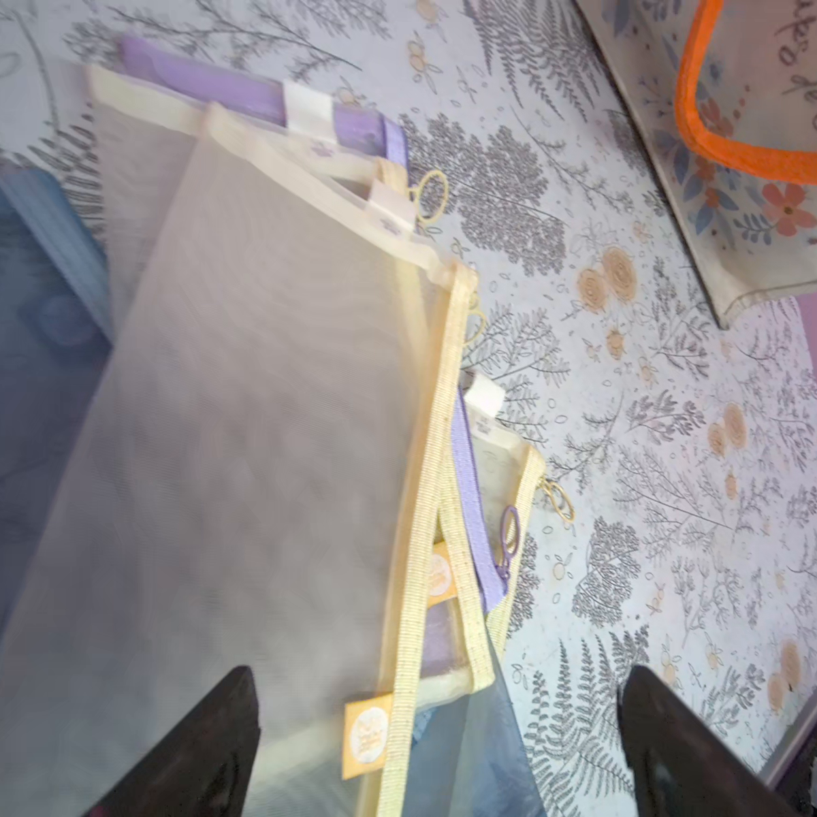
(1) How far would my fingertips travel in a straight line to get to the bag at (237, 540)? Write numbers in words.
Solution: four inches
